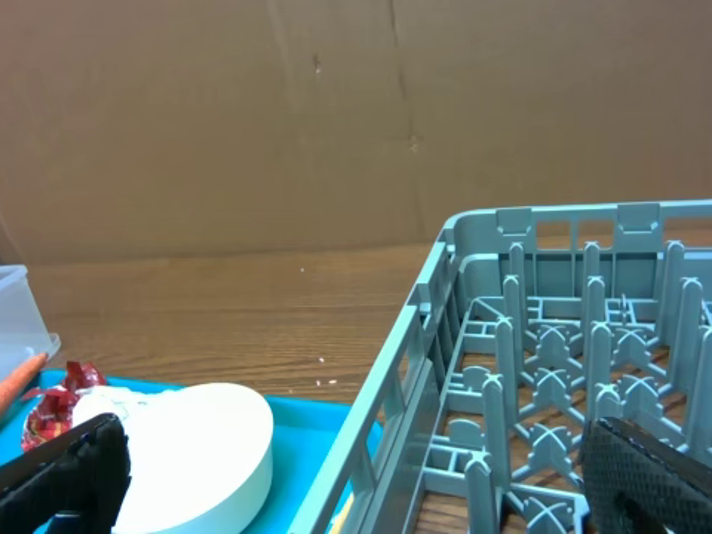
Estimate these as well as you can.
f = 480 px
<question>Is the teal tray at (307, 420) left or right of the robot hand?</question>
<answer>left</answer>
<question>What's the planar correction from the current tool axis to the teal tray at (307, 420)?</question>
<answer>left by 3.7 centimeters, down by 18.7 centimeters</answer>
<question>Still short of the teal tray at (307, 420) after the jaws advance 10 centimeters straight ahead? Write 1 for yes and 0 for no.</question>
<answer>1</answer>
